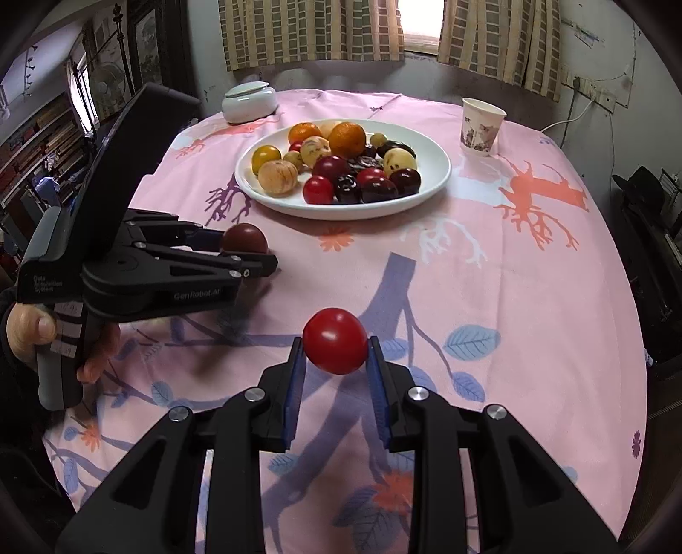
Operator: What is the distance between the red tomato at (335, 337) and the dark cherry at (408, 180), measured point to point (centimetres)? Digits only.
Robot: 18.0
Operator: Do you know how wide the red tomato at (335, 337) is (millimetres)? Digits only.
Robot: 31
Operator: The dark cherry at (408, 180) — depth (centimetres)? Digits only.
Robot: 22.8
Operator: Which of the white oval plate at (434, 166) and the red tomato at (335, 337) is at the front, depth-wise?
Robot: red tomato
